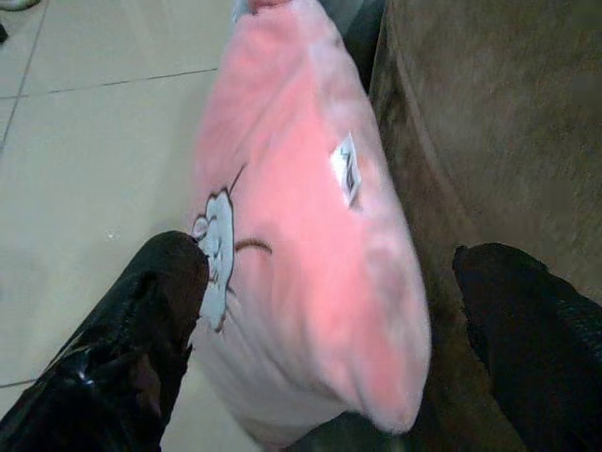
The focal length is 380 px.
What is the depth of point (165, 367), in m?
0.072
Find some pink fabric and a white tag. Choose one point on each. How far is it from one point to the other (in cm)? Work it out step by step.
Pink fabric: pixel (268, 141), depth ≈ 18.8 cm
White tag: pixel (343, 159), depth ≈ 16.0 cm
Gap in the image plane ≈ 3.7 cm
Depth gap = 18.8 − 16.0 = 2.8 cm
Distance = √(gap in the image plane² + depth gap²) = √(3.7² + 2.8²) = 4.6 cm
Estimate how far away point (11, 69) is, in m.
0.831
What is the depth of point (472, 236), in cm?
14.4
